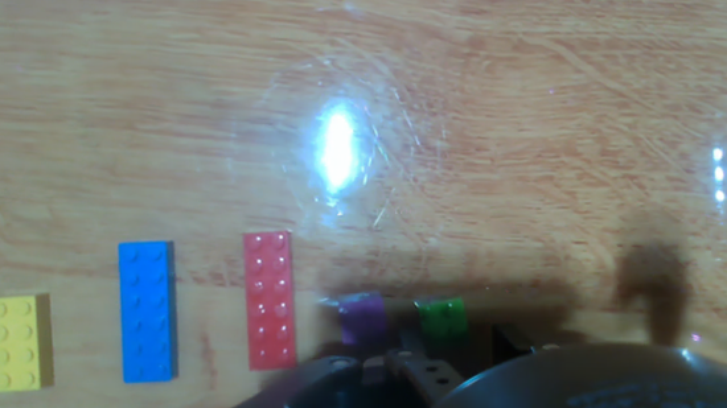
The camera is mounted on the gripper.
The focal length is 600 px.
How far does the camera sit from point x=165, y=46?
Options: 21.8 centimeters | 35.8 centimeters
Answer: 21.8 centimeters
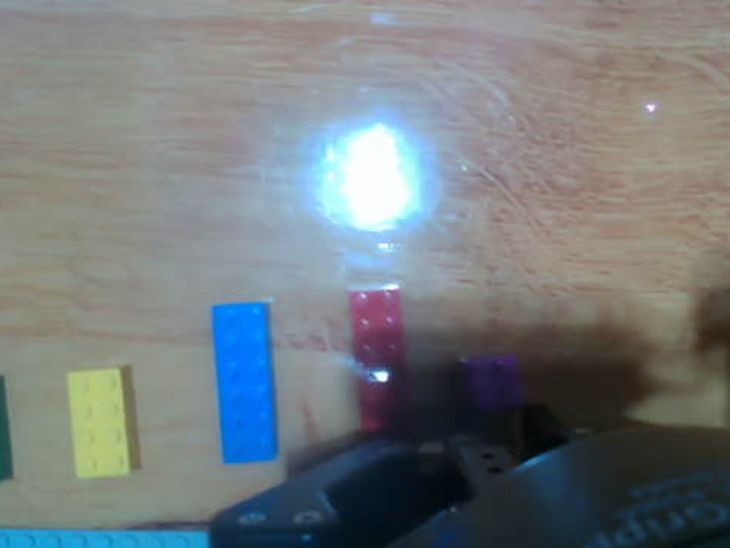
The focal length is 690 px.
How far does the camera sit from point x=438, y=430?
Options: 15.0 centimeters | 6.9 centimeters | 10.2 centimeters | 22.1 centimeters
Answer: 22.1 centimeters
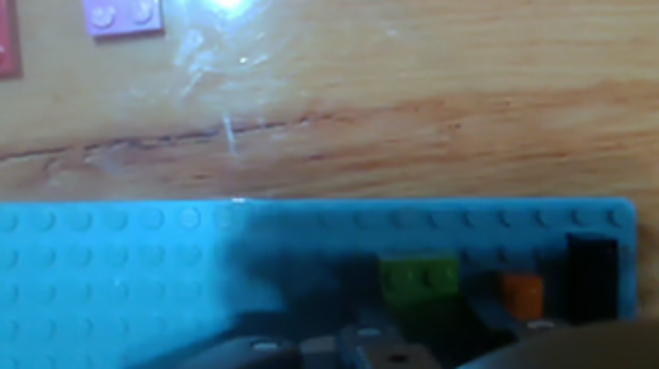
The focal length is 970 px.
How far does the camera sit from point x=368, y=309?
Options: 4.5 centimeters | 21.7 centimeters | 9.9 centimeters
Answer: 21.7 centimeters
